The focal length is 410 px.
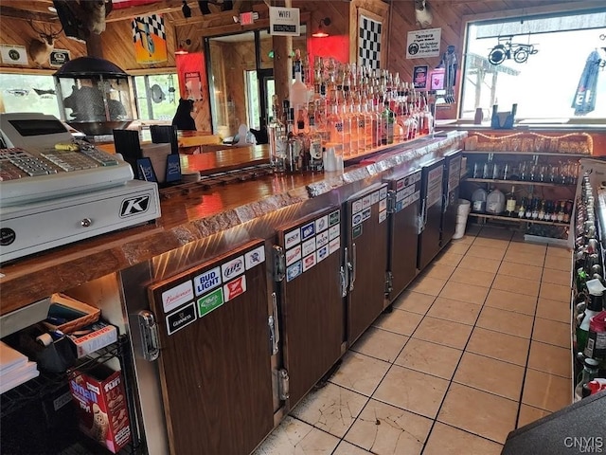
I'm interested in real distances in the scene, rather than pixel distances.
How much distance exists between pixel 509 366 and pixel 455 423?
65cm

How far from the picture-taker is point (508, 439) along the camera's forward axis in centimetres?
105

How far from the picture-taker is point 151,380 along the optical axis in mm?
1270

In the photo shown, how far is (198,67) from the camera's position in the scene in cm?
803

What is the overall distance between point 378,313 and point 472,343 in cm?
62

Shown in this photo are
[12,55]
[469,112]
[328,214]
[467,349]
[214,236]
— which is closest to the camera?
[214,236]

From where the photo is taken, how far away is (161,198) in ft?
5.17

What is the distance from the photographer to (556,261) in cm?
397

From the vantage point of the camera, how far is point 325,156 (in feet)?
7.20

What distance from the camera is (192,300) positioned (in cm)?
131

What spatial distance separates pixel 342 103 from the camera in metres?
2.59

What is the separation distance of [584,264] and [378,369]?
1186 millimetres

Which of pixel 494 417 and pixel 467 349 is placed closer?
pixel 494 417

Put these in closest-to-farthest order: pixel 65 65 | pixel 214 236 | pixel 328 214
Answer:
pixel 214 236 → pixel 328 214 → pixel 65 65

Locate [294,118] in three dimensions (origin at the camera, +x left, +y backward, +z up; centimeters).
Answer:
(5, -223, 59)

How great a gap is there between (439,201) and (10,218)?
3316 mm

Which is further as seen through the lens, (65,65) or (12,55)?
(12,55)

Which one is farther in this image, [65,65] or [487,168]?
[487,168]

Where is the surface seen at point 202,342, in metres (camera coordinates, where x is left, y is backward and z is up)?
(0.33, -1.36, -0.38)

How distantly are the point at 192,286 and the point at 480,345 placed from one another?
2.06 metres

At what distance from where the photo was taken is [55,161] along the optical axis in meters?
1.05

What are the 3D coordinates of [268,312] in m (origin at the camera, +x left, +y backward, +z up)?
(0.14, -1.67, -0.34)

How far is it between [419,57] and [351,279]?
436 cm
